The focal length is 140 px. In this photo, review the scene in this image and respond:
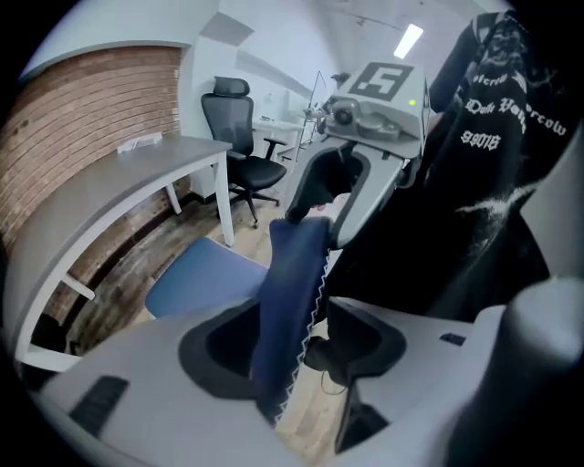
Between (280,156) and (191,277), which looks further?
(280,156)

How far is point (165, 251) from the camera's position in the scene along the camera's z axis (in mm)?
846

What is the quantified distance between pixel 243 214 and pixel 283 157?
1.79 m

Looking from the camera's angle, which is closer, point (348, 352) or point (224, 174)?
point (348, 352)

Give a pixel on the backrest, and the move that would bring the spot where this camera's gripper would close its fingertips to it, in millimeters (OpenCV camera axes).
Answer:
(232, 111), offset (-492, -1026, 721)

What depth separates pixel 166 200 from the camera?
0.96m

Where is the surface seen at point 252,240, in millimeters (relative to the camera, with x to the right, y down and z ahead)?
(-332, 61, 1098)

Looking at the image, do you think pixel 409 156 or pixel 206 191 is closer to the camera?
pixel 409 156

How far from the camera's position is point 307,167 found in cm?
13.1

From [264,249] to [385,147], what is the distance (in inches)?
41.03

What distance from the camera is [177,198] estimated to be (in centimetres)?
107.4

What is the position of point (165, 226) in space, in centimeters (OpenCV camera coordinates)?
(-115.5, -5.7, 98.3)

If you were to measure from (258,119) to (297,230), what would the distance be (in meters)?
2.10

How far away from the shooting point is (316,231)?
0.12 meters

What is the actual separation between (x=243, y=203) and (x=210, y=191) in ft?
1.17

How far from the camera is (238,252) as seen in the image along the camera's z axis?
1002mm

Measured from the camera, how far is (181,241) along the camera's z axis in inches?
36.97

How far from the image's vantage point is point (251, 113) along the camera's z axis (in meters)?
0.99
